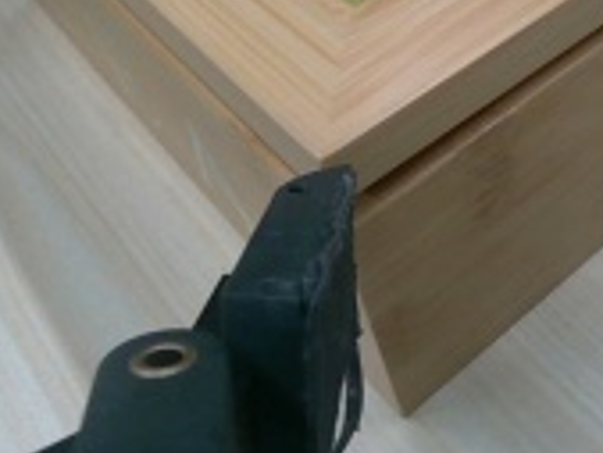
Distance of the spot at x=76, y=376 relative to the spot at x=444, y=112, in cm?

13.2 cm or so.

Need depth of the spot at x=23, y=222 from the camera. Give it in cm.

I'd estimate 24.5 cm.

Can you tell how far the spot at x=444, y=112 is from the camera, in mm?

I'd say 117 mm.

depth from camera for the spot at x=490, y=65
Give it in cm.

Somewhere near 11.7 cm.

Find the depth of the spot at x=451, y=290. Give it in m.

0.155 m from the camera.

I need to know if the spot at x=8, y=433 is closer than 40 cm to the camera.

yep

